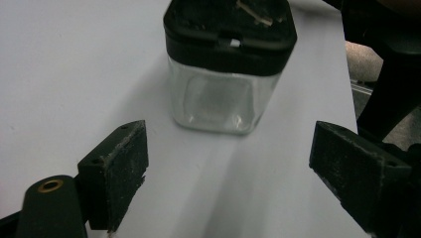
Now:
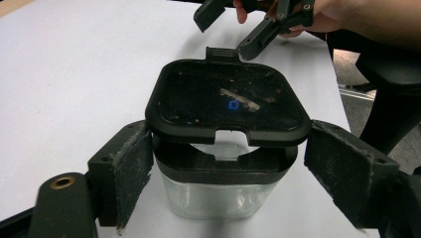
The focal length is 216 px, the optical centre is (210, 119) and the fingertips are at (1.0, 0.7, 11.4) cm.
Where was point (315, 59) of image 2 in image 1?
[326, 28]
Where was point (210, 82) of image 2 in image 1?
[219, 1]
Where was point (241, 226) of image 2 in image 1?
[239, 143]
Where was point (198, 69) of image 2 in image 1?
out of view
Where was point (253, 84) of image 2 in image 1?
[258, 5]
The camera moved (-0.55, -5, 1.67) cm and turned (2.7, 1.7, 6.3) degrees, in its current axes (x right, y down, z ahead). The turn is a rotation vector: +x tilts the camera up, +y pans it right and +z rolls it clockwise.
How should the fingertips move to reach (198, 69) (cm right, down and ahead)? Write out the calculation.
In image 1: out of view, so can't triangulate
Depth ≈ 12.0 cm
Right of the camera = (x - centre x) · depth / focal length = (198 - 210) · 12.0 / 216 = -0.7 cm
Down from the camera = (y - centre y) · depth / focal length = (69 - 119) · 12.0 / 216 = -2.8 cm
From the fingertips = (right, down, depth) - fingertips = (-0.7, -2.8, 12.0) - (1.0, 0.7, 11.4) = (-1.7, -3.5, 0.6) cm
Between the fingers? no
